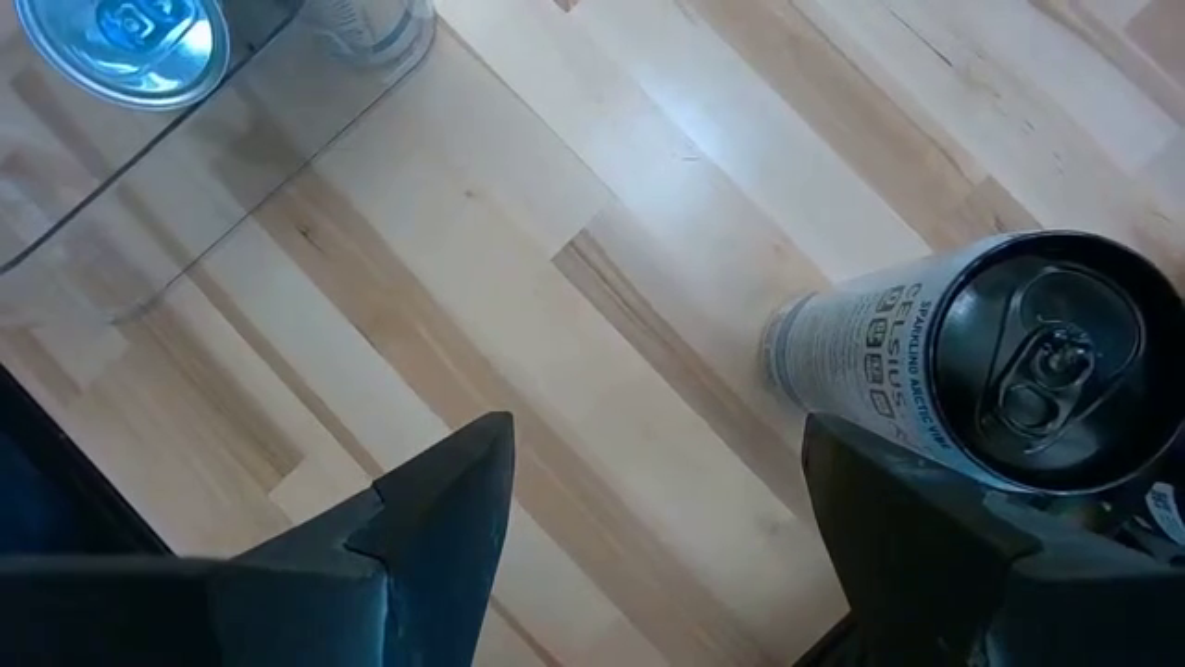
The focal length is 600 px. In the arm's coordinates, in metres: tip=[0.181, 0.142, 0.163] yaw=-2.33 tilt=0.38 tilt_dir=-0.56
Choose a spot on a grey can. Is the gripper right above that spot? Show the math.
Grey can: at (963, 352)
Going straight down, the gripper lands at: (654, 380)
Gap right in the image ≈ 0.064 m
Gap up in the image ≈ 0.015 m
Image right, in the arm's axes = (cos(yaw), sin(yaw)) = (cos(-2.33), sin(-2.33)) = (-0.688, -0.725)
Image up, in the arm's axes = (-sin(yaw), cos(yaw)) = (0.725, -0.688)
Move = gap right · image right + gap up · image up = 0.064 · (-0.688, -0.725) + 0.015 · (0.725, -0.688) = (-0.033, -0.057) m
New position = tip + move = (0.181, 0.142) + (-0.033, -0.057) = (0.148, 0.085) m
Distance to move = √((-0.033)² + (-0.057)²) = 0.066 m
Lined up (within 0.02 m)? 0.066 ≥ 0.02, so no
